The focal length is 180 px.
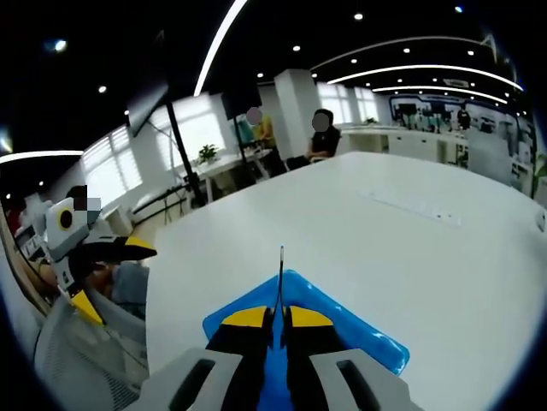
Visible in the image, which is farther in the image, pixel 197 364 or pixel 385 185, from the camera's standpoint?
pixel 385 185

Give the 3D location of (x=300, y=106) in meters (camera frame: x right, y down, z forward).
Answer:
(0.520, -2.385, 3.257)

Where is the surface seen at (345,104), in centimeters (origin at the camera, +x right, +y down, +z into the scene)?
(224.3, -368.0, 463.4)

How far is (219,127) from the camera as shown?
3.680m

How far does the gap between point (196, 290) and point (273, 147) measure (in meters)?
2.503

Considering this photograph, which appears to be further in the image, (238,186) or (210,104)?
(210,104)

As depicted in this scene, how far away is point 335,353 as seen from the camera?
0.052m

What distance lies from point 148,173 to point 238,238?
4.026 m

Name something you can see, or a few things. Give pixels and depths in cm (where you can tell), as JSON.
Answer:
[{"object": "tweezers", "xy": [281, 274]}, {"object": "container", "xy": [350, 338], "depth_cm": 13.6}]

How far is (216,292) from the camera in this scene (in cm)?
26.8

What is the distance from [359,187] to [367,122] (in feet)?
17.657

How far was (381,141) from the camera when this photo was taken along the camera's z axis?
3137 millimetres

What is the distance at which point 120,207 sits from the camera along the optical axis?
2.832 m

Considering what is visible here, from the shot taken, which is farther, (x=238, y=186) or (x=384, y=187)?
(x=238, y=186)

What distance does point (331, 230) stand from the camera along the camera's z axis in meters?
0.351

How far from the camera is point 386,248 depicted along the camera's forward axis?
0.860ft

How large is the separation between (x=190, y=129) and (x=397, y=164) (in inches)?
161.13

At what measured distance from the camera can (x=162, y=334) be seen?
0.197 metres
